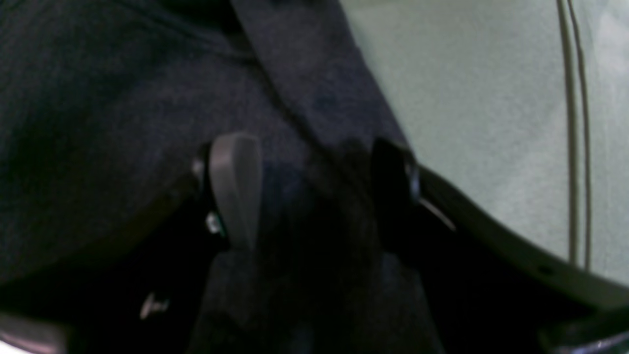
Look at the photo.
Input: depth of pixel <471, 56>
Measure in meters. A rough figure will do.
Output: ~0.14 m
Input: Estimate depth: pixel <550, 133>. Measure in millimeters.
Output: ~134 mm
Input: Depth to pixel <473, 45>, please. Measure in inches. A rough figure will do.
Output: ~6 in
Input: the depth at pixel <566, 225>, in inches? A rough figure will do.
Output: ~5 in
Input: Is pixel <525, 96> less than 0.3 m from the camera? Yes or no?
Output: yes
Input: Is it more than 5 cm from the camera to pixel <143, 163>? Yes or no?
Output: yes
